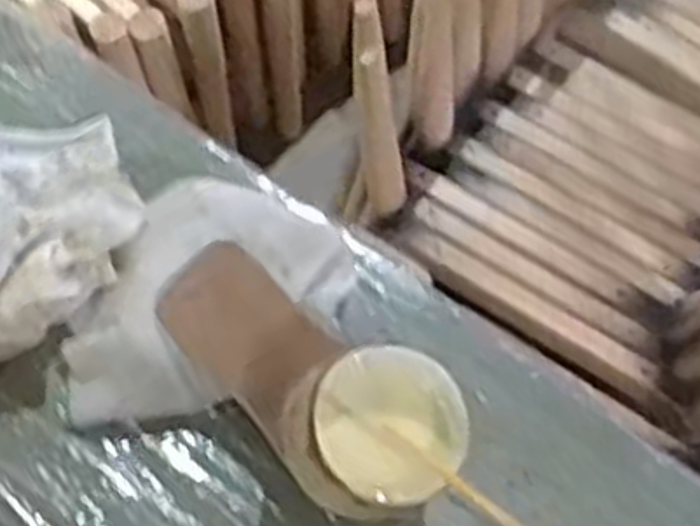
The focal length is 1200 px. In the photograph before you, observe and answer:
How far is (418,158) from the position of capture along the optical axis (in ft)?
4.112

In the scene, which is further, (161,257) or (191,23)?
(191,23)

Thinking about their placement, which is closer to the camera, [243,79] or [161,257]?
[161,257]

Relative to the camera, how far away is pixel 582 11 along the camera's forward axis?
1358mm

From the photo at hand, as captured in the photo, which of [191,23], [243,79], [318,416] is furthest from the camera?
[243,79]

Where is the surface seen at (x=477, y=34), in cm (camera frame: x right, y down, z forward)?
(11.5, -21.3, 114.9)

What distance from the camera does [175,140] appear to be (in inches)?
27.76

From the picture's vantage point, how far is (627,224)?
125.6 cm

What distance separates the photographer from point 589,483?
2.118 feet

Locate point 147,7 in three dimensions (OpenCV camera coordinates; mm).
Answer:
(-217, -273, 1272)

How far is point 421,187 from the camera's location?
123.3cm

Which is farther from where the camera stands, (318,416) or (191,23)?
(191,23)

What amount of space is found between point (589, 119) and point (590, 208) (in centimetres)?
11.3

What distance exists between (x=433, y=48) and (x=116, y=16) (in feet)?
1.143

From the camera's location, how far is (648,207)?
126.9 cm

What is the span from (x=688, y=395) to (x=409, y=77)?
15.43 inches

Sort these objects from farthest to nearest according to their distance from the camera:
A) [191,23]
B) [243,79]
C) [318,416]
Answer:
[243,79] → [191,23] → [318,416]

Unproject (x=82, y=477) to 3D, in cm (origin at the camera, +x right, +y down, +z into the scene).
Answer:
(-13.7, 11.0, 60.1)

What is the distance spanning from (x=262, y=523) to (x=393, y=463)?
0.077 m

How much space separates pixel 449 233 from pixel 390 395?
624 mm

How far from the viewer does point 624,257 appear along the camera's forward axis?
123.9cm

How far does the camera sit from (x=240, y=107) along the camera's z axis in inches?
63.24

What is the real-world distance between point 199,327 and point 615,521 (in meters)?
0.234
